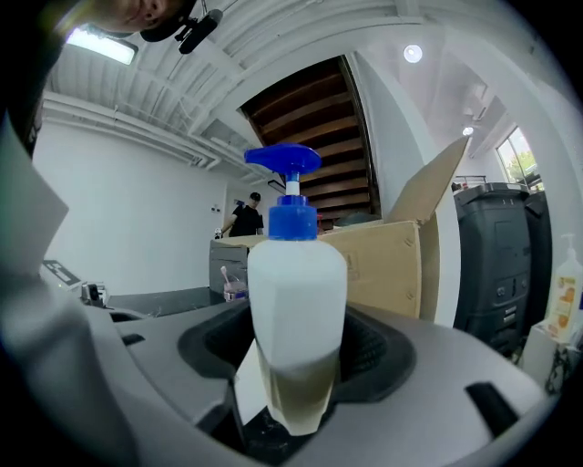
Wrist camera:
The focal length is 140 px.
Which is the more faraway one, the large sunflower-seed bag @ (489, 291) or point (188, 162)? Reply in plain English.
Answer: I don't see a large sunflower-seed bag.
